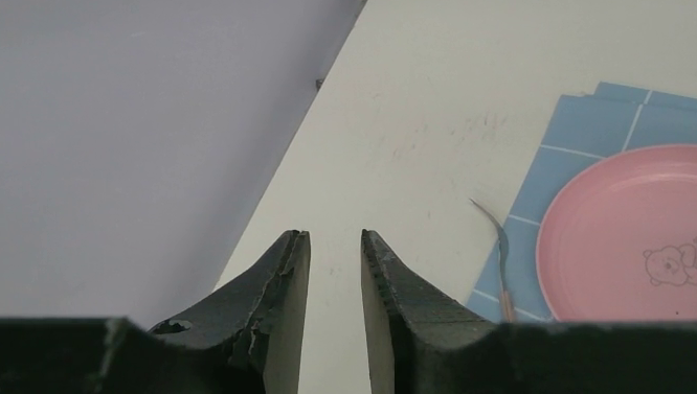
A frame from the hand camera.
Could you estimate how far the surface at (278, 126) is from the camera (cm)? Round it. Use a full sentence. Measured from the camera, the surface at (278, 126) is 70 centimetres away.
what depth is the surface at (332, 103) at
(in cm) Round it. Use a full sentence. The distance from the camera to the surface at (332, 103) is 66 centimetres.
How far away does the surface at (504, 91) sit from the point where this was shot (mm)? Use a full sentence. The camera is separated from the surface at (504, 91) by 527 millimetres.
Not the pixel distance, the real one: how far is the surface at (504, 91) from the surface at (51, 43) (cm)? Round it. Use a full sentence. Measured in 3D, the distance from the surface at (504, 91) to the surface at (51, 43) is 49 centimetres.
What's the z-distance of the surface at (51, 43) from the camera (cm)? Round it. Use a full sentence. From the lens, the surface at (51, 43) is about 44 centimetres away.
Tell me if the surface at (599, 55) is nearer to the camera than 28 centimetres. No.
